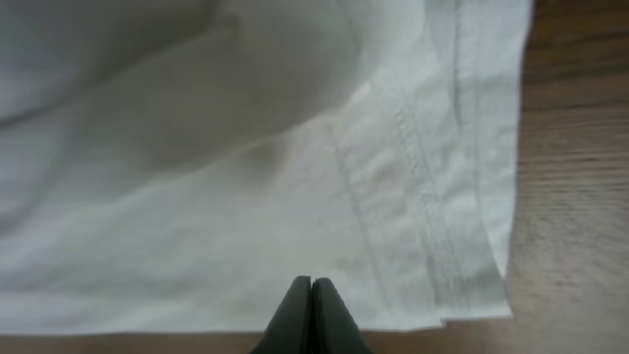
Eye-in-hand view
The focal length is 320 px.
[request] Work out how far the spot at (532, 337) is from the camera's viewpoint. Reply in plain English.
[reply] 5.6 inches from the camera.
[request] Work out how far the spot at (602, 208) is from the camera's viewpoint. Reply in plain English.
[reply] 4.6 inches from the camera.
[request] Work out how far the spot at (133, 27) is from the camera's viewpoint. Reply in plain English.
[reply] 5.1 inches from the camera.
